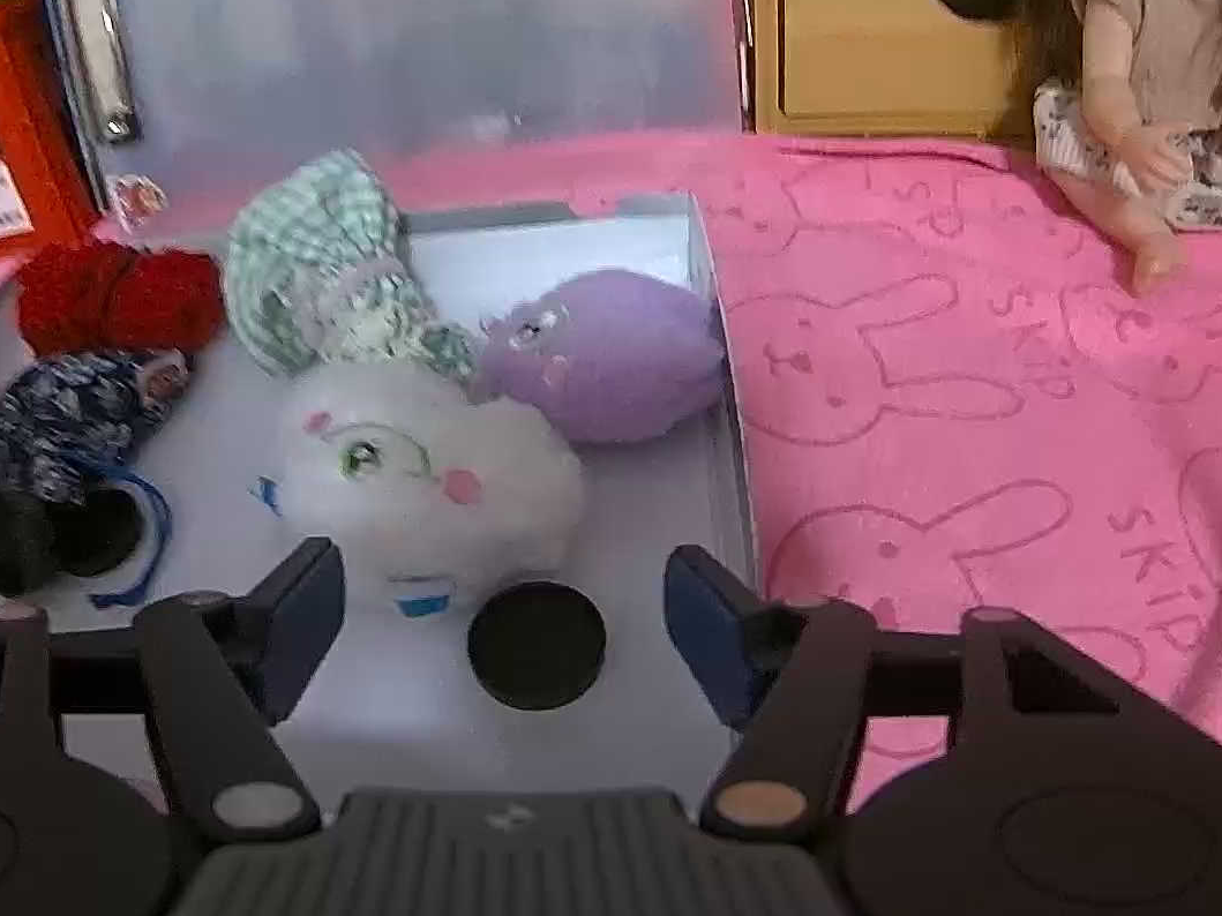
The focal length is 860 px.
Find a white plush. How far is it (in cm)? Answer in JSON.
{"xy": [436, 494], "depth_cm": 20.2}
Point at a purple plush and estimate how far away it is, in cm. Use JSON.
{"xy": [615, 353], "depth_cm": 24.1}
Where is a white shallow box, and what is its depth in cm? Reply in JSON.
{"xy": [397, 713], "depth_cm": 19.6}
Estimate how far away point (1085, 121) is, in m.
0.305
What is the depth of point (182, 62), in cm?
38.4
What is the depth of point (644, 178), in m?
0.379
